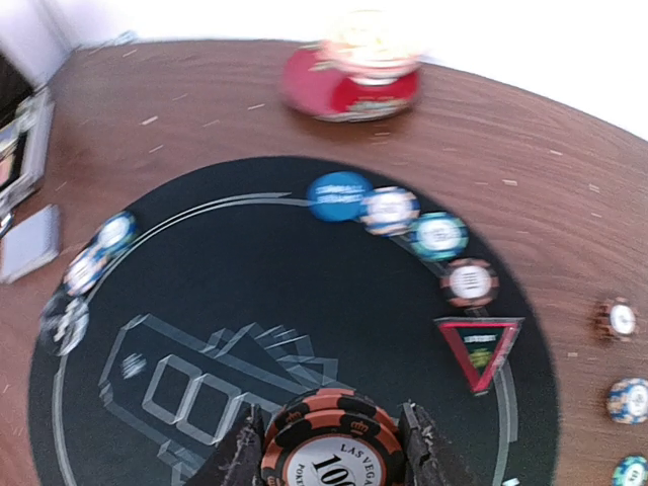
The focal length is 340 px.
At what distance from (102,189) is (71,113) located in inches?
8.01

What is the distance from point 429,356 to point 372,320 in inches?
2.05

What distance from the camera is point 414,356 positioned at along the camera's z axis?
0.240 m

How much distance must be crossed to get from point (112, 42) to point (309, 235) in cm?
57.0

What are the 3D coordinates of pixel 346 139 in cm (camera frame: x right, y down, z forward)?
(1.8, -10.0, 33.1)

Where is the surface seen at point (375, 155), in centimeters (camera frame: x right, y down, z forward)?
(4.4, -8.1, 32.0)

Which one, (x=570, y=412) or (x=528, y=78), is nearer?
(x=570, y=412)

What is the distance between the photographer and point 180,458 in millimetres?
212

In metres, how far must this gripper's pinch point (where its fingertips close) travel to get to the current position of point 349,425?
0.020

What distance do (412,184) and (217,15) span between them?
1.305 ft

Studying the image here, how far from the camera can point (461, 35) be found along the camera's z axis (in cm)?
35.3

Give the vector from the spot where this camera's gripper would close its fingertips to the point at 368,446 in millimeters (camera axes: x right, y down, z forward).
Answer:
(8, -4, -19)

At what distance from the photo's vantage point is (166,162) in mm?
333

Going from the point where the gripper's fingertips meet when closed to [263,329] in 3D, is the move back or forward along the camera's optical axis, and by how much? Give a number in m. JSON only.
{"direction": "forward", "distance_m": 0.162}

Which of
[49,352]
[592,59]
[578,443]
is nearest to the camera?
[578,443]

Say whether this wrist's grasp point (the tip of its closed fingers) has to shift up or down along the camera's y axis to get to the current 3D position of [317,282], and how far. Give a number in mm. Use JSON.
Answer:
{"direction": "up", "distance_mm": 21}

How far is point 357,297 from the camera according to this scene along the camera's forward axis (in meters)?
0.261

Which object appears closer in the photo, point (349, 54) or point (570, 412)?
point (570, 412)

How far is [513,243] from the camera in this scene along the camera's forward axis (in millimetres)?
275

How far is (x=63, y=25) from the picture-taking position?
0.465 metres

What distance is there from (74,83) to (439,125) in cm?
57.6

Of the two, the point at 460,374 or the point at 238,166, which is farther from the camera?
the point at 238,166

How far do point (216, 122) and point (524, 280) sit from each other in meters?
0.349

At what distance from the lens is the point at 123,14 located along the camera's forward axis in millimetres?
444

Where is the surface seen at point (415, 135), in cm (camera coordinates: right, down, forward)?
(8.8, -10.7, 33.0)

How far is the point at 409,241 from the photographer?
10.86 inches

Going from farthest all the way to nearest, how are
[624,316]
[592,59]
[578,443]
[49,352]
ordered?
[592,59], [49,352], [624,316], [578,443]
